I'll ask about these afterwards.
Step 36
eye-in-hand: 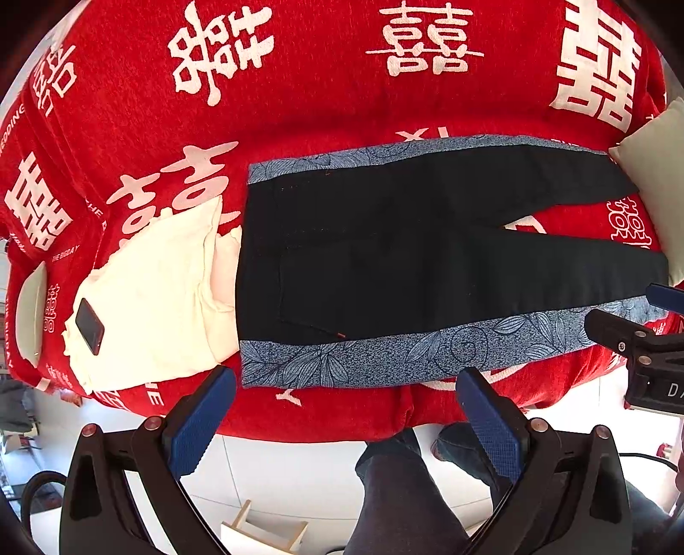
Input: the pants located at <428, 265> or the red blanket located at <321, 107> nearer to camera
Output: pants
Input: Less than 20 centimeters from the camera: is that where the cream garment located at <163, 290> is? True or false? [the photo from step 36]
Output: false
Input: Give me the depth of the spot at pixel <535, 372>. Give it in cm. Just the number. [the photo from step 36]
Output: 28.7
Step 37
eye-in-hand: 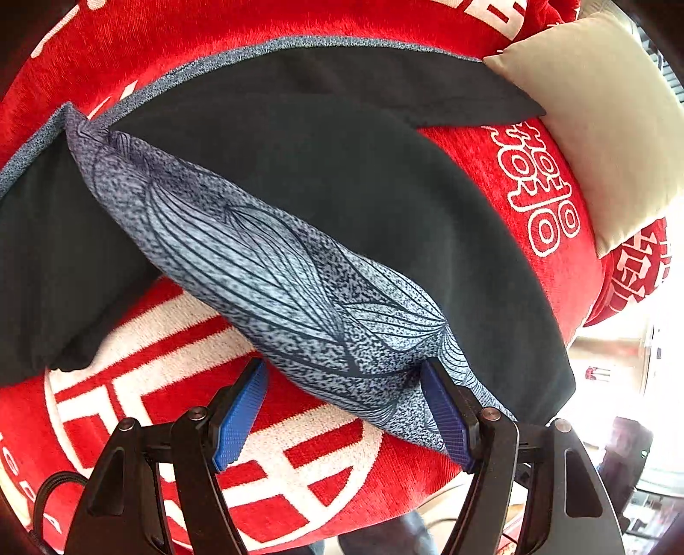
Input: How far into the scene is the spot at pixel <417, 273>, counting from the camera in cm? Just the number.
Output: 14.1
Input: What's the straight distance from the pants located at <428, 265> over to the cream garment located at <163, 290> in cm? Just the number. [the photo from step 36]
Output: 41.3
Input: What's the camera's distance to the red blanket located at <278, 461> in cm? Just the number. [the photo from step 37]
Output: 12.3
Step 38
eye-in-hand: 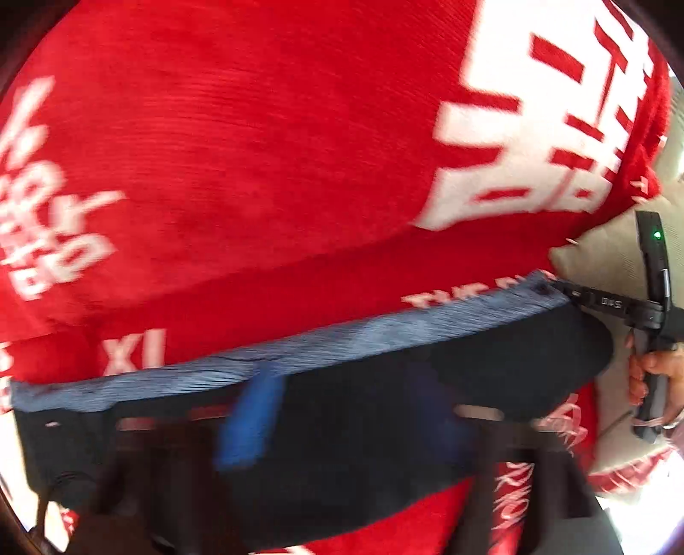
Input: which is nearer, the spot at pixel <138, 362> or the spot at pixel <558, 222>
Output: spot at pixel <138, 362>
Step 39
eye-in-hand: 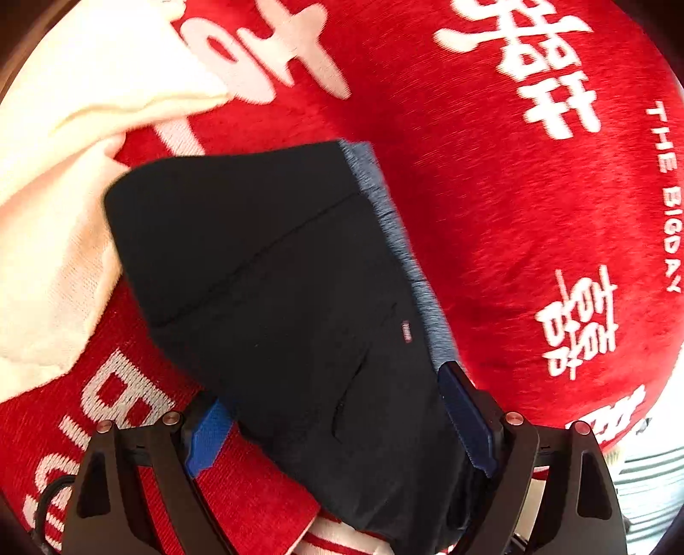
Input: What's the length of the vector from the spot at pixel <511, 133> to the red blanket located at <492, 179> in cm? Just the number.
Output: 4.9
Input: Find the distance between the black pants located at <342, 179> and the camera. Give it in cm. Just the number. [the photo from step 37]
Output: 14.0
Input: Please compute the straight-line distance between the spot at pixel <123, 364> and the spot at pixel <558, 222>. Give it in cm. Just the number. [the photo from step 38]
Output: 56.9
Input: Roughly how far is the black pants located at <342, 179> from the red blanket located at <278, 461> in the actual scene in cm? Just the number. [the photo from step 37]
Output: 16.4
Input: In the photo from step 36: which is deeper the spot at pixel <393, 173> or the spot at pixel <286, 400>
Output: spot at pixel <393, 173>
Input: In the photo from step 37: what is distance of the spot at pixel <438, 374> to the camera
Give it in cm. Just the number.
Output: 10.0
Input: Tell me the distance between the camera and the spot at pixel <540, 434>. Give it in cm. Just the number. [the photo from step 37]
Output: 6.4
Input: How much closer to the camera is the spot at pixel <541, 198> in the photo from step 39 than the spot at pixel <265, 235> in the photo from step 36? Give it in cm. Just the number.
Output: 17.3
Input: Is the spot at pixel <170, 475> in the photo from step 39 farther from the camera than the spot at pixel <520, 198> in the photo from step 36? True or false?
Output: false
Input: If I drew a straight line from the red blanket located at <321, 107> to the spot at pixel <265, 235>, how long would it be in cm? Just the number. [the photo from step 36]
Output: 24.5
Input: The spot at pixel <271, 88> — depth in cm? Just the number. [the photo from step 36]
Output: 32.4
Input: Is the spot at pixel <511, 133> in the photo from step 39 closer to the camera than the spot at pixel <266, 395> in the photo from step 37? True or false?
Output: false
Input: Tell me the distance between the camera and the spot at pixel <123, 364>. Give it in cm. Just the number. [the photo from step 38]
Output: 21.2
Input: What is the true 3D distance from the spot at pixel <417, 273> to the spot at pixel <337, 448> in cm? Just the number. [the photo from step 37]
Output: 10.9
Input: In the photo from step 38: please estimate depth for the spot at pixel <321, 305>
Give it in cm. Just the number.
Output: 24.4
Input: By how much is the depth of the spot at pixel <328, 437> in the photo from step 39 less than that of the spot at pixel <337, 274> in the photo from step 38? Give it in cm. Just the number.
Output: 11.7
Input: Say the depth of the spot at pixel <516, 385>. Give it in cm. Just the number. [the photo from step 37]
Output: 15.7
